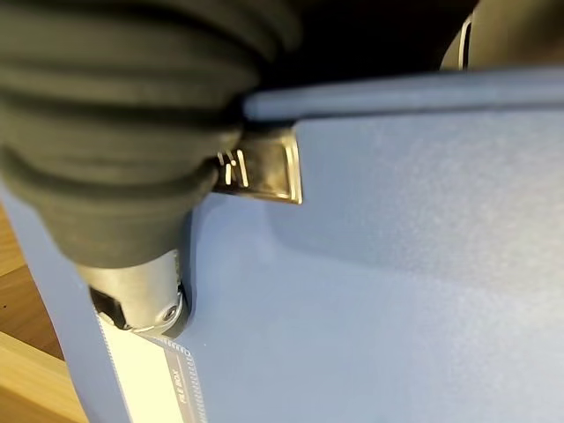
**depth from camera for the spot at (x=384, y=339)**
8.3 cm.

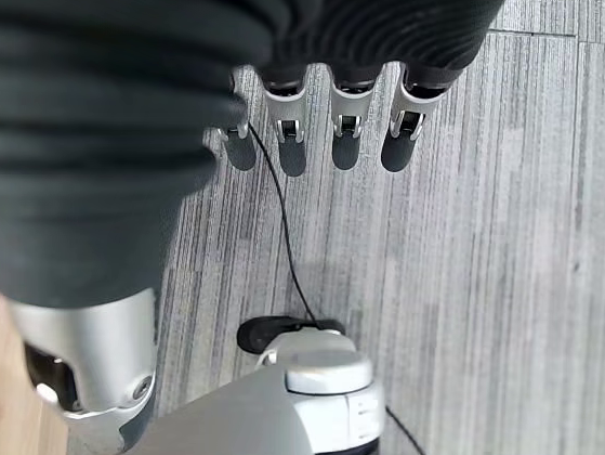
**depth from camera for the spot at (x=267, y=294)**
59.1 cm.

